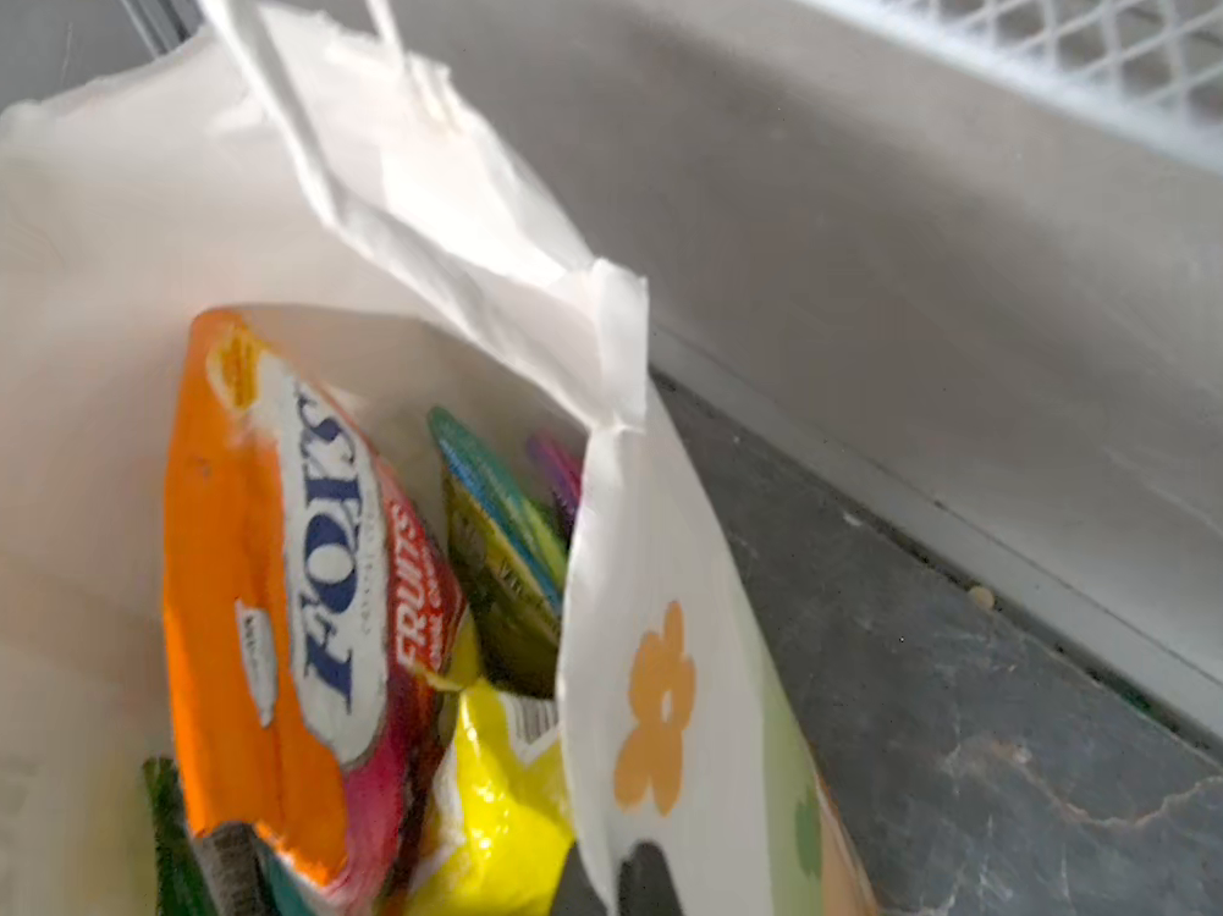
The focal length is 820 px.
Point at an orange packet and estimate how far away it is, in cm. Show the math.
Location: (318, 613)
Endpoints: (166, 633), (473, 633)
Span in pixels = 473 − 166 = 307 px
Actual span ≈ 6.3 cm
Distance = focal length × actual span ÷ span in pixels = 820 × 6.3 ÷ 307 = 16.8 cm
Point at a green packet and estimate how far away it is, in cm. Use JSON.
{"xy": [489, 517], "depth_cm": 19.6}
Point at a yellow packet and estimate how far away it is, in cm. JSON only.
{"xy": [496, 838], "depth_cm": 16.8}
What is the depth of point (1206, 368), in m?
0.232
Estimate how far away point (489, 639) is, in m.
0.209
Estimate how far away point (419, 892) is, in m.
0.173
